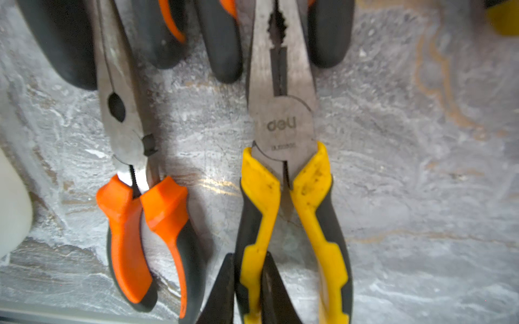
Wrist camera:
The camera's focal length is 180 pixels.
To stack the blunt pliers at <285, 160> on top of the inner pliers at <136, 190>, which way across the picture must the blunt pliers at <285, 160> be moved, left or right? left
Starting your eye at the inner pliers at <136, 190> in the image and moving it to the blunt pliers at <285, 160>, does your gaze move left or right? right
